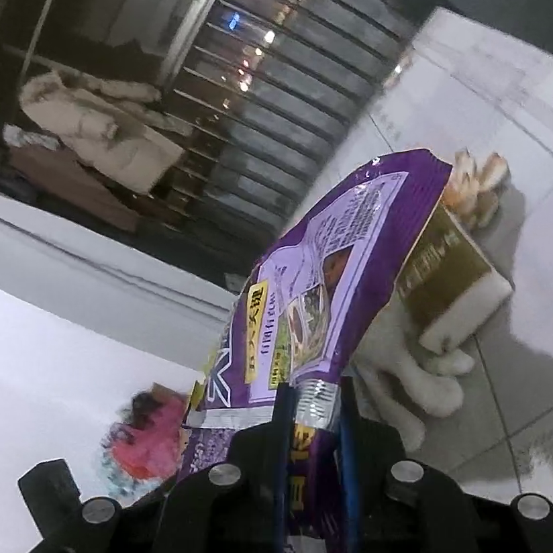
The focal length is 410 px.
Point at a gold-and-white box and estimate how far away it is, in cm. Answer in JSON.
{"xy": [450, 280], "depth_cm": 20.0}
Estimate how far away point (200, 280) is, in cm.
152.6
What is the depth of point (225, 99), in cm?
217.1
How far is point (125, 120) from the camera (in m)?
1.690
